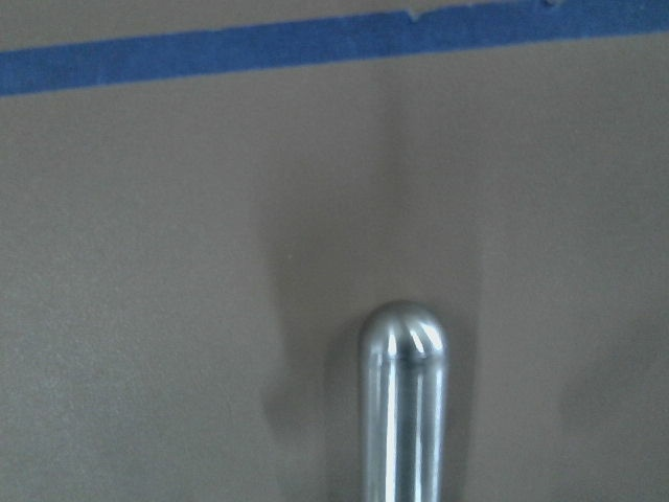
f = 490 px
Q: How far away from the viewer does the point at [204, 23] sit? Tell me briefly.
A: Maybe 111 millimeters.
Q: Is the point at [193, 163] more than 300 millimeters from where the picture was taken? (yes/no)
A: no
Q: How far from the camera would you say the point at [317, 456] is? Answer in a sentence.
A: It's 160 millimeters away.
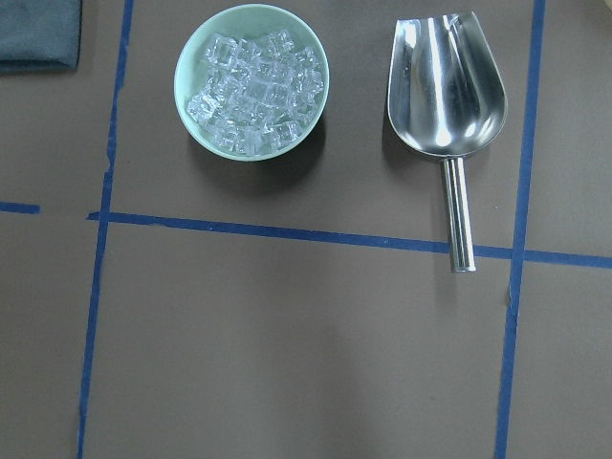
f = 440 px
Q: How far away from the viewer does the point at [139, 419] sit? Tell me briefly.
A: Maybe 437 millimeters.
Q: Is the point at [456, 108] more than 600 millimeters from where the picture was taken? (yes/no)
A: no
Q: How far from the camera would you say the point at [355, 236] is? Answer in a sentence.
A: It's 417 millimeters away.
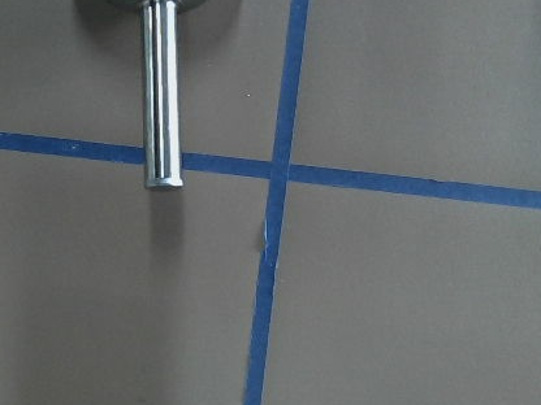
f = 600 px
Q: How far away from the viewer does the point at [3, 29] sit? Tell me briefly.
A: Maybe 334 millimeters.
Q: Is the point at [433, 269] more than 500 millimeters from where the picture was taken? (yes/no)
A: no
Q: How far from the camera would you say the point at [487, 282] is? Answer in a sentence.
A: It's 348 millimeters away.
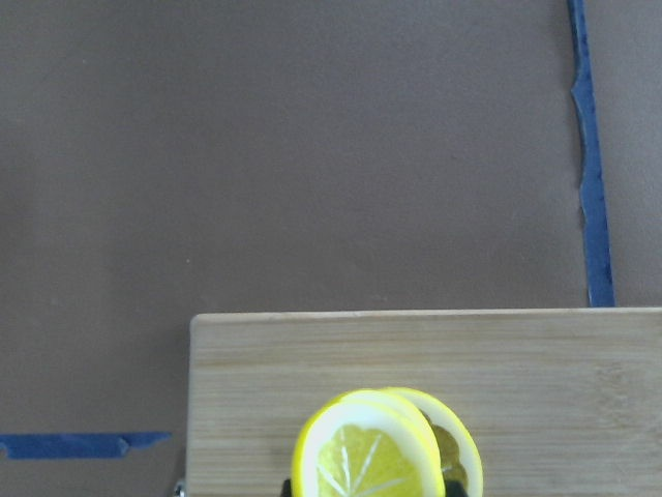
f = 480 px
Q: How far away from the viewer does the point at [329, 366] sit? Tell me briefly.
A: Maybe 183 millimeters.
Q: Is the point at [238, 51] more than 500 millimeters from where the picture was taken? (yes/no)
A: no
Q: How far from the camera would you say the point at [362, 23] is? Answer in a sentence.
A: It's 218 millimeters away.
